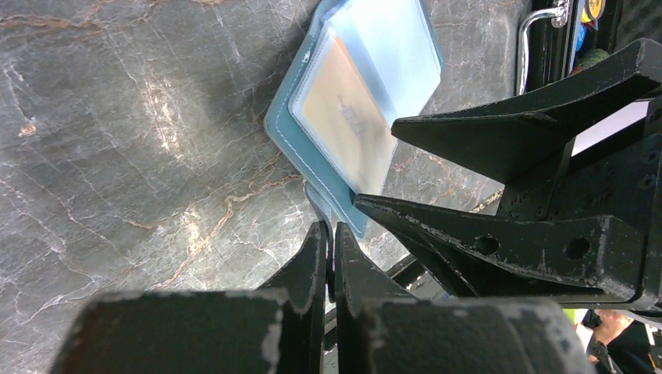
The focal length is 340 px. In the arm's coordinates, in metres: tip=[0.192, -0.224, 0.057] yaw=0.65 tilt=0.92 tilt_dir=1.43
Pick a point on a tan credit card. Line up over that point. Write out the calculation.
Tan credit card: at (348, 130)
Spot straight below the gripper: (268, 202)
Offset right in the image ≈ 0.033 m
Offset up in the image ≈ 0.039 m
Image right, in the arm's axes = (cos(yaw), sin(yaw)) = (cos(0.65), sin(0.65)) = (0.796, 0.605)
Image up, in the arm's axes = (-sin(yaw), cos(yaw)) = (-0.605, 0.796)
Move = offset right * image right + offset up * image up = 0.033 * (0.796, 0.605) + 0.039 * (-0.605, 0.796) = (0.003, 0.051) m
Target = tip + move = (0.192, -0.224) + (0.003, 0.051) = (0.195, -0.173) m
Distance to move = sqrt(0.003^2 + 0.051^2) = 0.051 m
Already lined up (within 0.02 m)? 0.051 >= 0.02, so no
